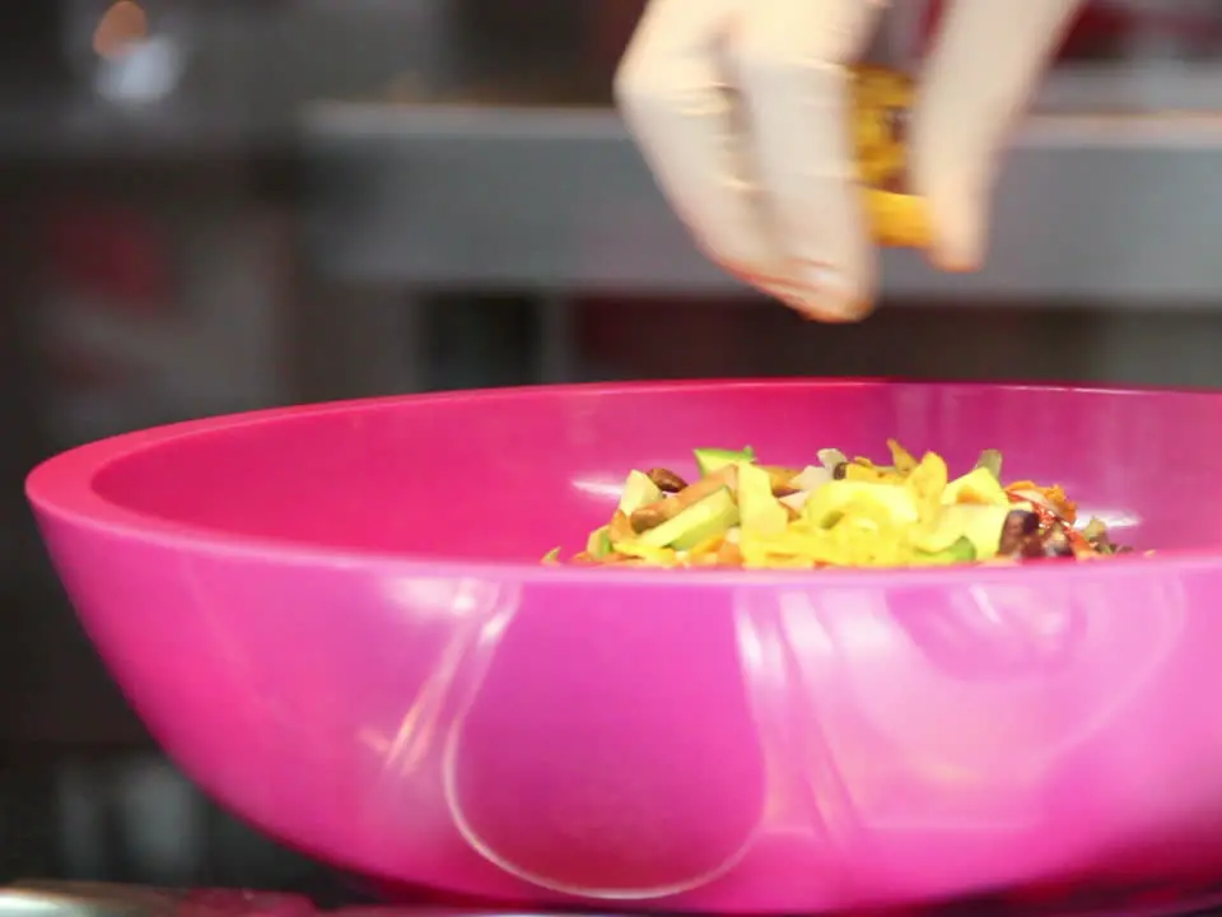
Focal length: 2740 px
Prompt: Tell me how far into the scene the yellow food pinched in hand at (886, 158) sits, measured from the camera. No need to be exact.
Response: The camera is 53 cm from the yellow food pinched in hand at (886, 158).

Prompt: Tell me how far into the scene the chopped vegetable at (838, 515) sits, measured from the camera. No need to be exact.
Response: The camera is 52 cm from the chopped vegetable at (838, 515).

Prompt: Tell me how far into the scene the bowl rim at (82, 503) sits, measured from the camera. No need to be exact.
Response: The camera is 47 cm from the bowl rim at (82, 503).

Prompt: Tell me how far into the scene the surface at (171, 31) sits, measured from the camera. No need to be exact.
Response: The camera is 71 cm from the surface at (171, 31).

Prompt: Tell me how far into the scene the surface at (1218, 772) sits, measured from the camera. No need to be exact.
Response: The camera is 44 cm from the surface at (1218, 772).

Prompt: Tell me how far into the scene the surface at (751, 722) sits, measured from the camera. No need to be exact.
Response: The camera is 43 cm from the surface at (751, 722).

